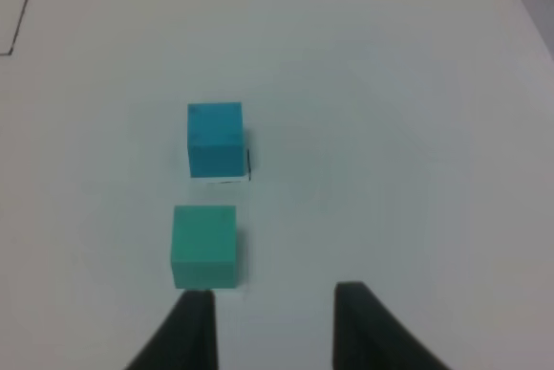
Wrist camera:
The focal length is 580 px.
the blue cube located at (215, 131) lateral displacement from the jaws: Left by 1.9 cm.
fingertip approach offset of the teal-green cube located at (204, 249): 21.5 cm.
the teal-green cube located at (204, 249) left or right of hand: Left.
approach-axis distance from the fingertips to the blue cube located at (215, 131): 29.4 cm.
